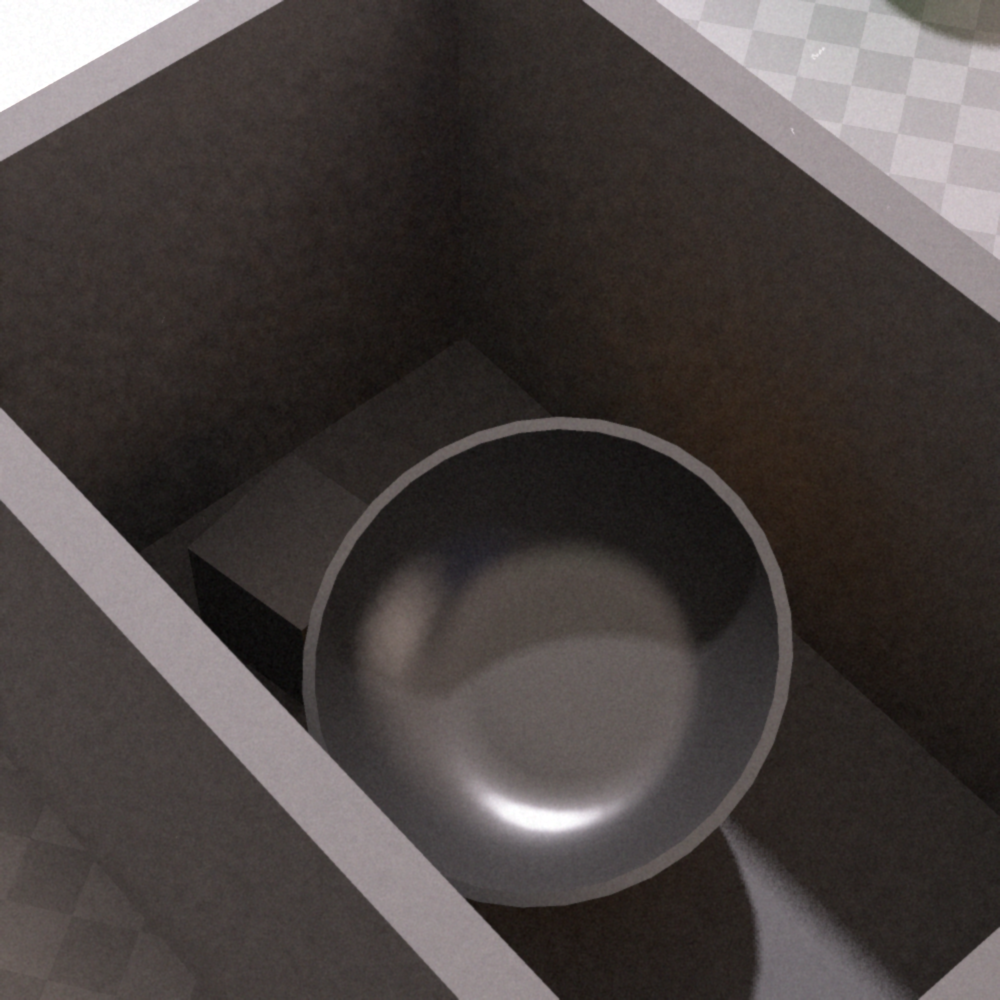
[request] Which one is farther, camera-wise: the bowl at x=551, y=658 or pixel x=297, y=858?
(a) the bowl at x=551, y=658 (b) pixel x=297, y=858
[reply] a
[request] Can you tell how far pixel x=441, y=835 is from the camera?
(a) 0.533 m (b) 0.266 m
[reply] a
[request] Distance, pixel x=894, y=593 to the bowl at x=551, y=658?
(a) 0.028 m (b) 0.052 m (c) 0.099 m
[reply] c
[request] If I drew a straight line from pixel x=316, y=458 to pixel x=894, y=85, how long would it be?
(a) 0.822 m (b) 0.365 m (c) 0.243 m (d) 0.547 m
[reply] c
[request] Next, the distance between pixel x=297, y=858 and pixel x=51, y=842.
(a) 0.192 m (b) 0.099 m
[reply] a
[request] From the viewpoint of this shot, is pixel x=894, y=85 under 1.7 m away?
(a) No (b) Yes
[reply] b
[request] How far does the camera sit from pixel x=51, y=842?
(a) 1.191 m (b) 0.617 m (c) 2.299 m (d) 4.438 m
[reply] b
